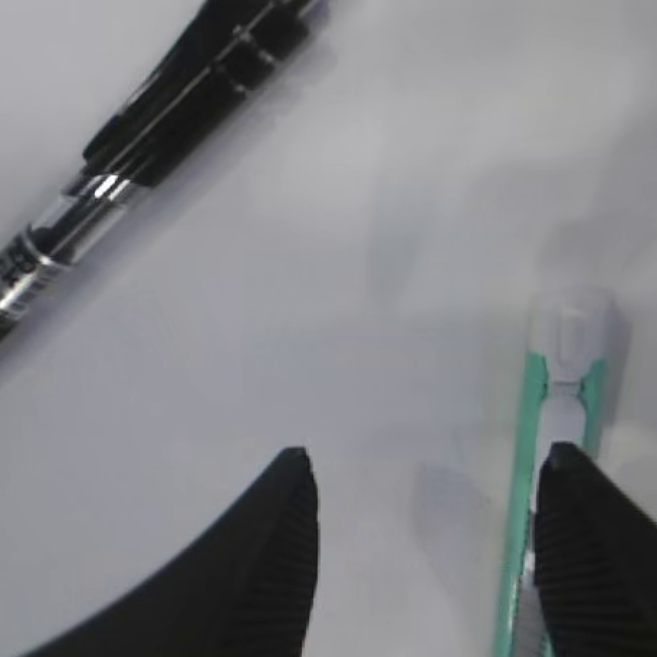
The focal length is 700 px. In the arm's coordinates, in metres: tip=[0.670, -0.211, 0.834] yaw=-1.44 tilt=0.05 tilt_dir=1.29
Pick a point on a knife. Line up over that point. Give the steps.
Knife: pixel (559, 377)
Where the gripper would land: (427, 378)
Error right in the image ≈ 0.026 m
Error up in the image ≈ 0.007 m
Image right, in the arm's axes = (cos(yaw), sin(yaw)) = (cos(-1.44), sin(-1.44)) = (0.130, -0.991)
Image up, in the arm's axes = (-sin(yaw), cos(yaw)) = (0.991, 0.130)
Move = error right · image right + error up · image up = 0.026 · (0.130, -0.991) + 0.007 · (0.991, 0.130) = (0.010, -0.025) m
Target = tip + move = (0.670, -0.211) + (0.010, -0.025) = (0.680, -0.236) m
Length of the move = √(0.010² + (-0.025)²) = 0.027 m
Lined up before the move (within 0.02 m)? 0.027 ≥ 0.02, so no
